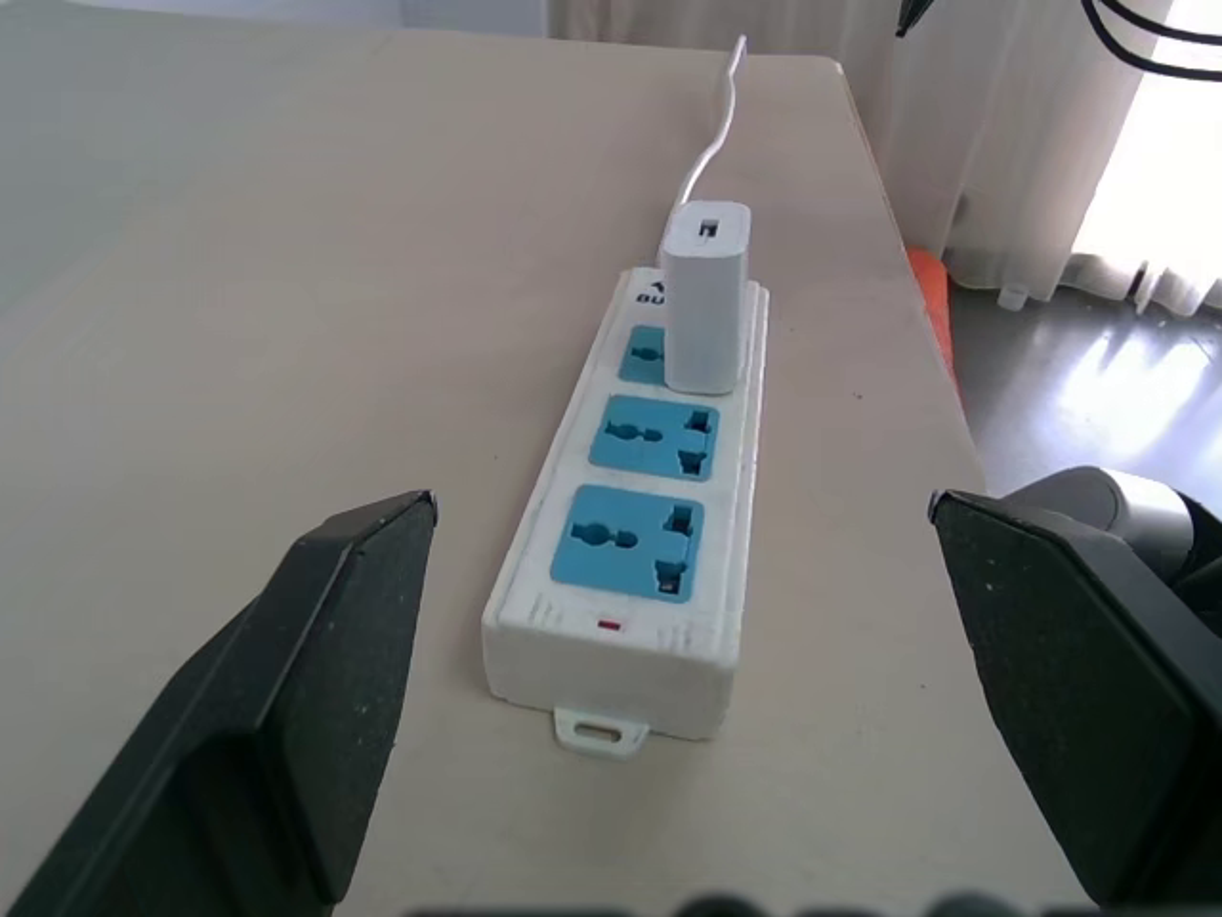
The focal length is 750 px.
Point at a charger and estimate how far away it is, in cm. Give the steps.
Location: (707, 291)
Endpoints: (705, 201), (705, 394)
Size in pixels = 394 - 201 = 193 px
Physical size ≈ 5.8 cm
Distance from the camera = focal length × physical size / size in pixels = 750 × 5.8 / 193 = 22.5 cm
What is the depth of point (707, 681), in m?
0.161
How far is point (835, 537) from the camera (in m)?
0.227
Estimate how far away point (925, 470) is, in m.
0.250
